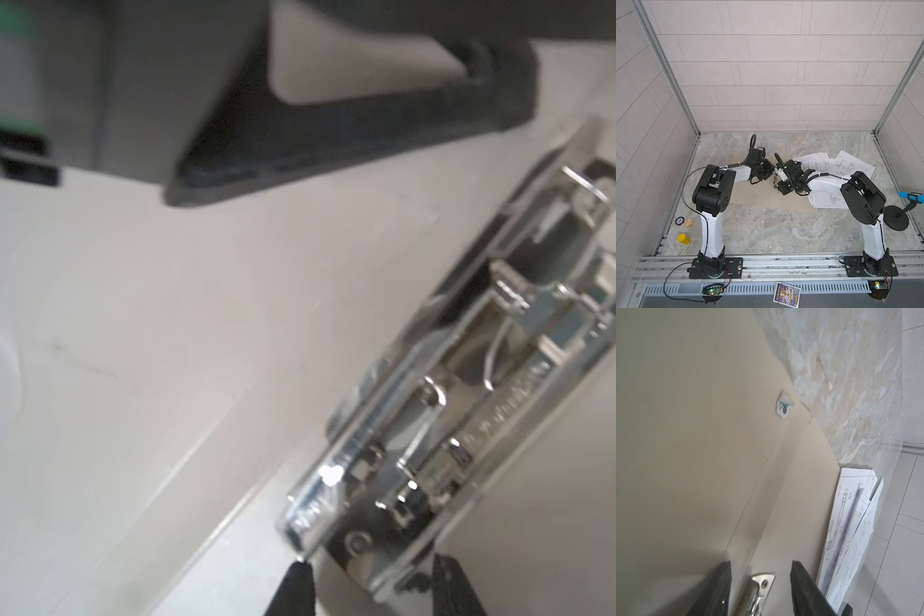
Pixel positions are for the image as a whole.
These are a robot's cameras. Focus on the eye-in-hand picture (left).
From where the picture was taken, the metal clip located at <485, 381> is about 0.095 metres away.
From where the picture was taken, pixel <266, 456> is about 0.116 metres away.
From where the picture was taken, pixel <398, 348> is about 0.102 metres away.
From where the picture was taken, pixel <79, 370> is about 0.136 metres away.
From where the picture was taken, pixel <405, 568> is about 0.100 metres away.
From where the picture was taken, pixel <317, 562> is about 0.107 metres away.
